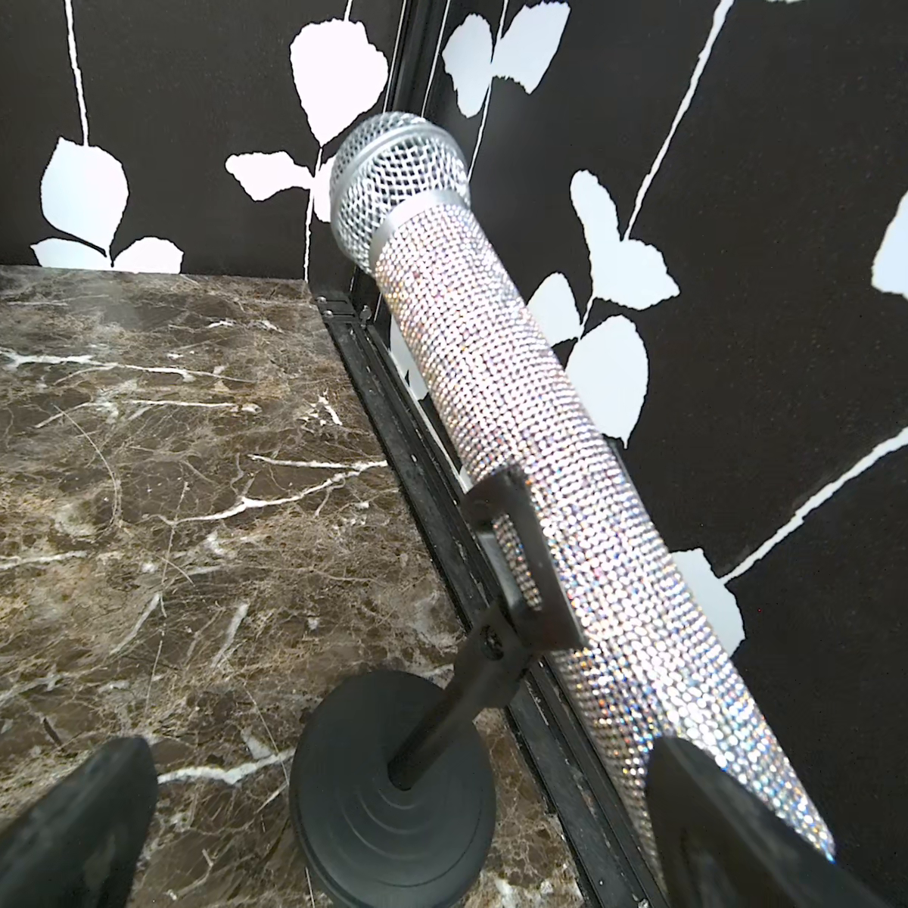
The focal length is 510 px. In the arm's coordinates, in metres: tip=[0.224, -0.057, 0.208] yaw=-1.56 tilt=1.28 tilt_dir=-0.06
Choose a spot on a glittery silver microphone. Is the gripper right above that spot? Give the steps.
Glittery silver microphone: pixel (499, 394)
Going straight down, the gripper lands: below the picture
Offset right in the picture ≈ 0.025 m
Offset up in the picture ≈ 0.084 m
Picture right, in the arm's axes = (cos(yaw), sin(yaw)) = (cos(-1.56), sin(-1.56)) = (0.011, -1.000)
Picture up, in the arm's axes = (-sin(yaw), cos(yaw)) = (1.000, 0.011)
Move = offset right × picture right + offset up × picture up = 0.025 × (0.011, -1.000) + 0.084 × (1.000, 0.011) = (0.084, -0.024) m
Target = tip + move = (0.224, -0.057) + (0.084, -0.024) = (0.308, -0.081) m
Length of the move = √(0.084² + (-0.024)²) = 0.087 m
Lined up (within 0.02 m)? 0.087 ≥ 0.02, so no
